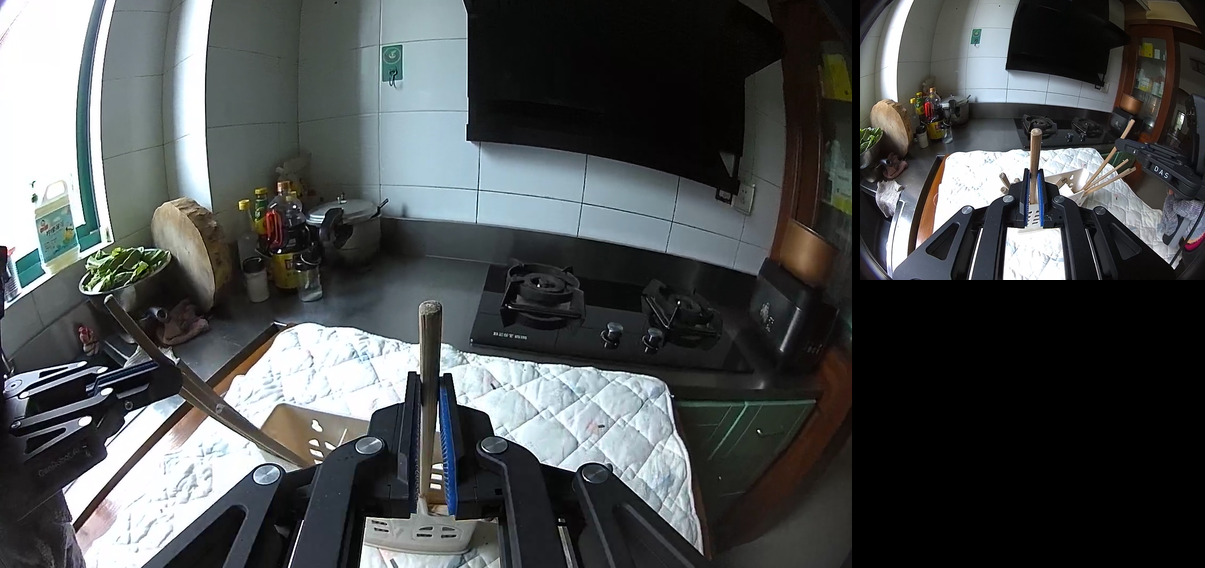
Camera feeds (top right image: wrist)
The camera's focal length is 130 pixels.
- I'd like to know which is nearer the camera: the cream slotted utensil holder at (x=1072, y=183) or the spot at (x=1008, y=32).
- the cream slotted utensil holder at (x=1072, y=183)
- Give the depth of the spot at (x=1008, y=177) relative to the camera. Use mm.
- 447 mm
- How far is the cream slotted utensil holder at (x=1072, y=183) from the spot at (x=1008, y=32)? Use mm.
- 1035 mm
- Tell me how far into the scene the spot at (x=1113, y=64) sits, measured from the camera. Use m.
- 1.045 m
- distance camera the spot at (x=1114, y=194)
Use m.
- 0.405 m
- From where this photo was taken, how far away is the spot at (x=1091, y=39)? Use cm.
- 78.8 cm
